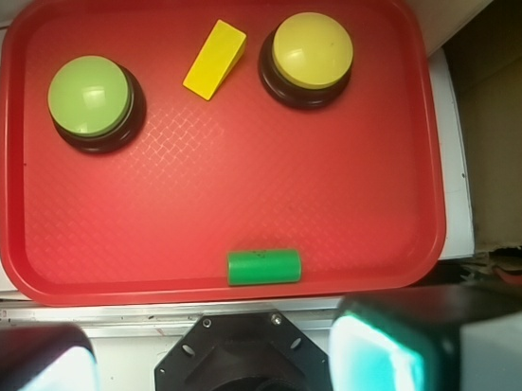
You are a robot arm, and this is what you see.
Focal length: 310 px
- Jaw opening for the wedge?
A) 2.1 centimeters
B) 0.9 centimeters
C) 1.3 centimeters
D) 3.3 centimeters
- D
- From this vantage point, how far off is the wedge?
A) 27.9 centimeters
B) 40.3 centimeters
- A
- Not the pixel distance, the real one: how far is the wedge near (215,60) from the yellow button near (312,50)?
A) 13.4 centimeters
B) 8.5 centimeters
C) 21.3 centimeters
- B
- distance from camera to the yellow button?
A) 25.6 centimeters
B) 44.8 centimeters
- A
- Sanity check: how long is the wedge really?
A) 3.2 centimeters
B) 6.7 centimeters
C) 14.1 centimeters
D) 29.7 centimeters
- B
